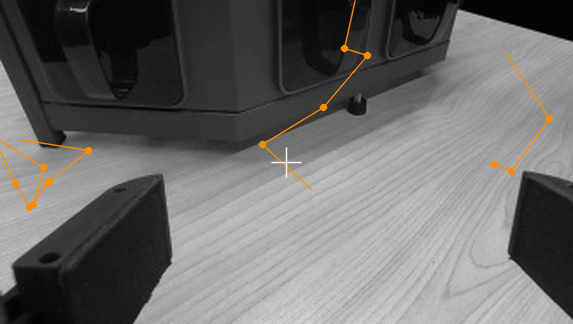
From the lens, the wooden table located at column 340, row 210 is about 23.1 centimeters away.
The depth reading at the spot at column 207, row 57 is 22.4 centimeters.
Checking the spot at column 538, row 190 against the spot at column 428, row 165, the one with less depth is the spot at column 538, row 190.
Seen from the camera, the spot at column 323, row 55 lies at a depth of 25.4 centimeters.
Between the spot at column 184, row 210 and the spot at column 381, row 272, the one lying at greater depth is the spot at column 184, row 210.
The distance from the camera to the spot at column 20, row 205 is 22.2 centimeters.
